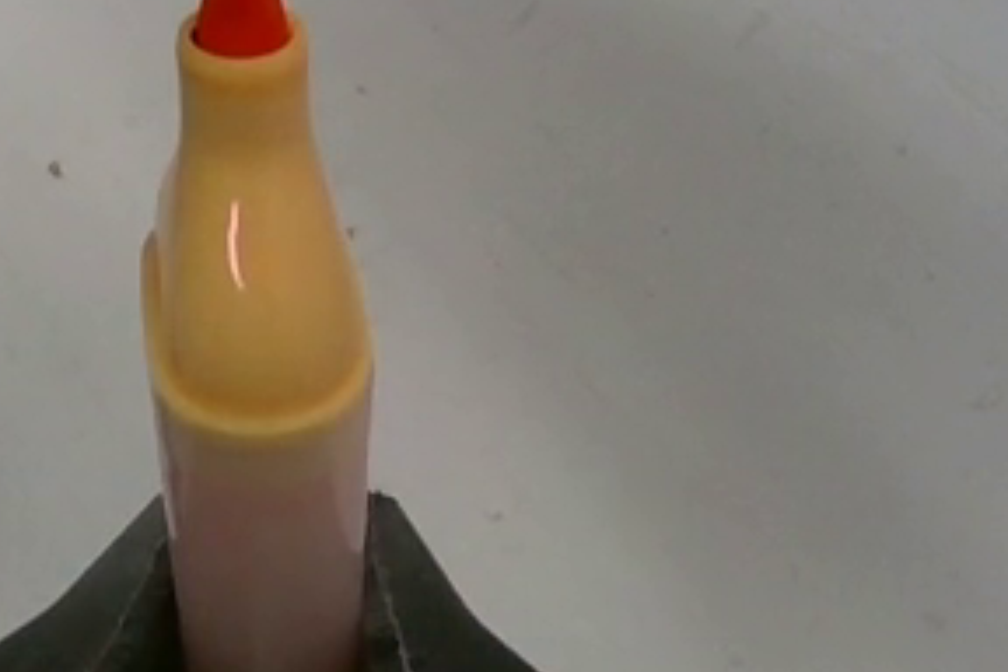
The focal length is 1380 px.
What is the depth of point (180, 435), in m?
0.10
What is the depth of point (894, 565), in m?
0.31
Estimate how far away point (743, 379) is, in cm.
33.9
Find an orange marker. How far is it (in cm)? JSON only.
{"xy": [253, 313], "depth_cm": 8.7}
